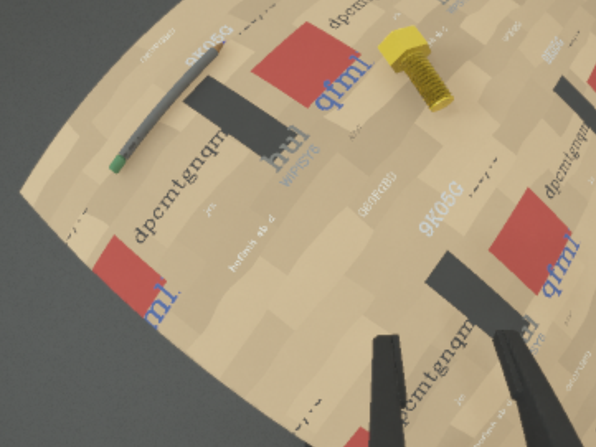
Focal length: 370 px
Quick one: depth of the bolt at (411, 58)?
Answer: It's about 18.5 cm away.
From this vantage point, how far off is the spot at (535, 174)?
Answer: Roughly 19.1 cm.
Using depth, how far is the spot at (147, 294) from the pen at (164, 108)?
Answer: Somewhere around 10.3 cm.
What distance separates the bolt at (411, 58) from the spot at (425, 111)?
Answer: Close to 3.2 cm.
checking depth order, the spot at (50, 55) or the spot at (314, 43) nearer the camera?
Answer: That's the spot at (314, 43).
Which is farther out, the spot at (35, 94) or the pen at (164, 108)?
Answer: That's the spot at (35, 94).
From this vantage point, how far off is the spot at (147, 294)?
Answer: Maybe 18.2 cm.
